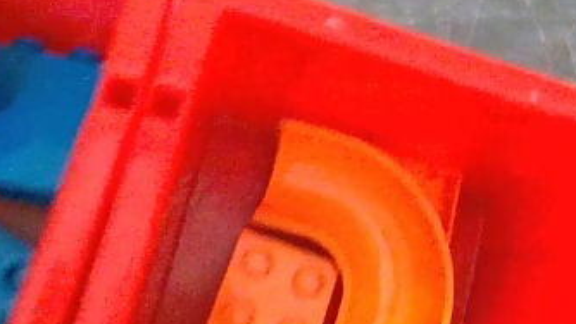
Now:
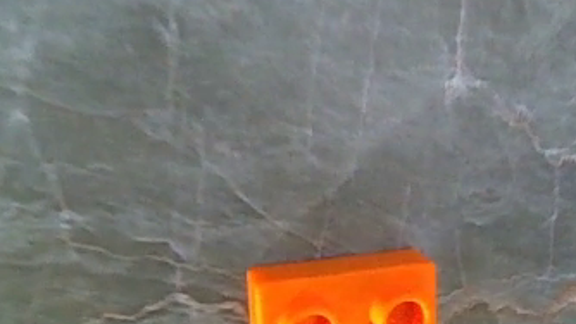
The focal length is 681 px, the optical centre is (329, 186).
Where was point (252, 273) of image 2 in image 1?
out of view
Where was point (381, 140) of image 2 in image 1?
out of view
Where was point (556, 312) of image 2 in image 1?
out of view
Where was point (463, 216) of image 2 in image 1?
out of view
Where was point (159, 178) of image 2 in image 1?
out of view
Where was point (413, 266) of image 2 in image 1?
out of view
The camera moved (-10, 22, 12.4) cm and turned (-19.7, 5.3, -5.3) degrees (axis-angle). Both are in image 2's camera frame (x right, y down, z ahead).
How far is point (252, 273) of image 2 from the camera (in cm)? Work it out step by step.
In image 1: out of view, so can't triangulate
Depth ≈ 11.6 cm
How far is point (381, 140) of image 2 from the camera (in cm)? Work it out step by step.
In image 1: out of view, so can't triangulate
Depth ≈ 12.1 cm
